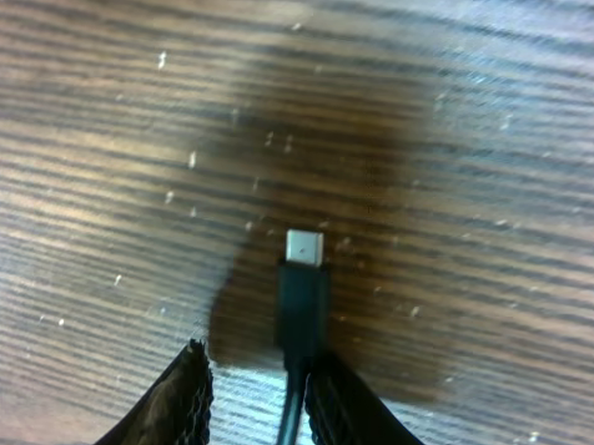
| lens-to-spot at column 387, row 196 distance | 0.087 m |
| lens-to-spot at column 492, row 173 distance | 0.083 m |
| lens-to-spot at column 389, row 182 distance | 0.086 m |
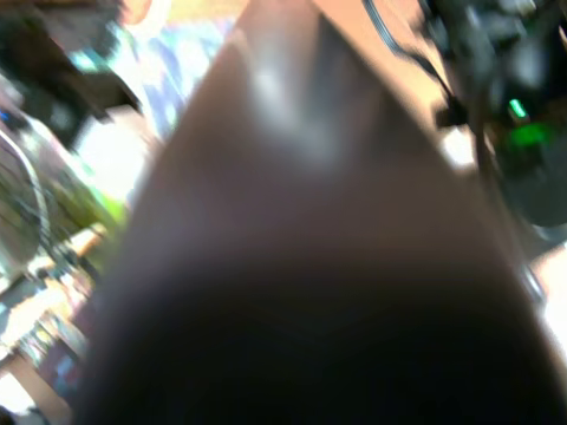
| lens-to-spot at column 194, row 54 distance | 0.945 m |
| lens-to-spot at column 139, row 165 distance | 0.349 m |
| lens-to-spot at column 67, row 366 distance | 1.855 m |
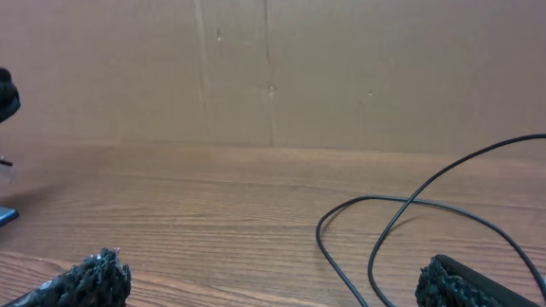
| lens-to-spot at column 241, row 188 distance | 0.506 m |
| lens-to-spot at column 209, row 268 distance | 0.348 m |
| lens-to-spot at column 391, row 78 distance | 0.550 m |
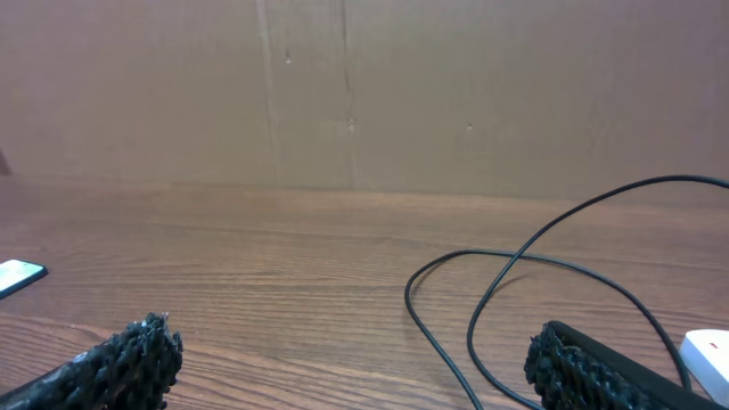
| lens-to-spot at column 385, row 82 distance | 0.575 m |
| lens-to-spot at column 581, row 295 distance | 0.376 m |
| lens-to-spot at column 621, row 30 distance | 0.479 m |
